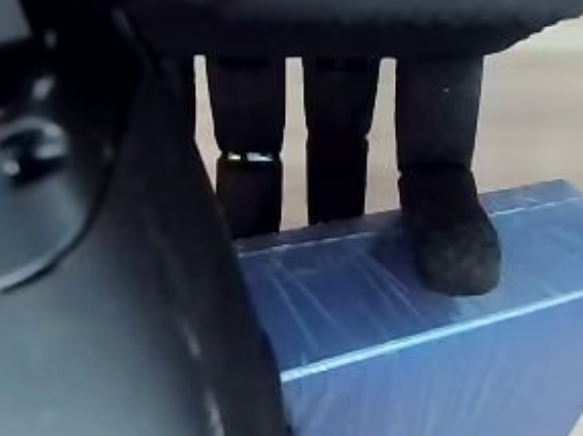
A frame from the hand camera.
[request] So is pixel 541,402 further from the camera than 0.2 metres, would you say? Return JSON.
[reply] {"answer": false}
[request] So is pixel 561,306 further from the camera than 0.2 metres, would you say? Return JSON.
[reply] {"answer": false}
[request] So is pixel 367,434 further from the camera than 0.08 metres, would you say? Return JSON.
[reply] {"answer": true}
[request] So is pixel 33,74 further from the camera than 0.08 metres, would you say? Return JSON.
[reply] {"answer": false}
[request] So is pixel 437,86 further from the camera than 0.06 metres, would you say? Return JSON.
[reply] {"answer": true}
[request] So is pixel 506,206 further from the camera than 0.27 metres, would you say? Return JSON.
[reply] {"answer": false}
